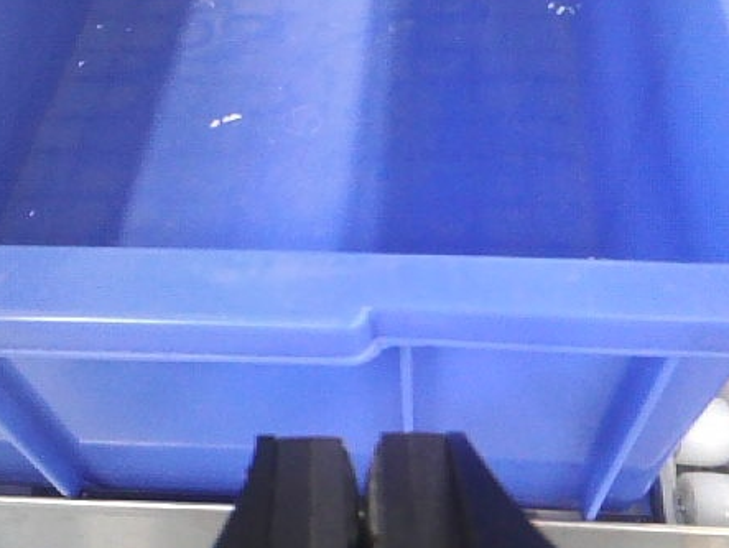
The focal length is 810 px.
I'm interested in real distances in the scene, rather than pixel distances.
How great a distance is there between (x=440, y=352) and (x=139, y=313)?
0.082 m

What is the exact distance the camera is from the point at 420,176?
1.443 ft

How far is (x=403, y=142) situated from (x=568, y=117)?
94 mm

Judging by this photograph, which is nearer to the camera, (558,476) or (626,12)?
(558,476)

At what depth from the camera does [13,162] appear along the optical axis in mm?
447

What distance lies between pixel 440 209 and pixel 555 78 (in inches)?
4.85

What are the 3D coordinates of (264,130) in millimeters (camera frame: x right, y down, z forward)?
(-58, -83, 468)

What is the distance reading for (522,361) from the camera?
22.9cm

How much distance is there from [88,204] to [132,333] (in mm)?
269

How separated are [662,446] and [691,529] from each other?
0.049 meters

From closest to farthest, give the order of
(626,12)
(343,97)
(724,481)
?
1. (724,481)
2. (626,12)
3. (343,97)

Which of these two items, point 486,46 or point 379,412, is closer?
point 379,412

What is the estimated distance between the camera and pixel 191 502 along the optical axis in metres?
0.335

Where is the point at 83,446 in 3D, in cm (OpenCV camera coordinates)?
(-10.5, 6.5, 30.5)

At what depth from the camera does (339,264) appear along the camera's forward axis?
19.6 cm

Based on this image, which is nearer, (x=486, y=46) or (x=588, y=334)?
(x=588, y=334)

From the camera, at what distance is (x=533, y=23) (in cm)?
51.3

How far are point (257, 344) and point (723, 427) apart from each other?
0.250 metres

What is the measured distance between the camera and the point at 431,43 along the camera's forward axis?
1.662ft

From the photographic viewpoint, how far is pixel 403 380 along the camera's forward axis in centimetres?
24.1

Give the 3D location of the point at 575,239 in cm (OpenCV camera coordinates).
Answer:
(10.5, -1.7, 40.8)

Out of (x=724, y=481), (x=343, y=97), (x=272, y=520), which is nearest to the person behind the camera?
(x=272, y=520)

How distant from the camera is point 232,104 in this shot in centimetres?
48.3
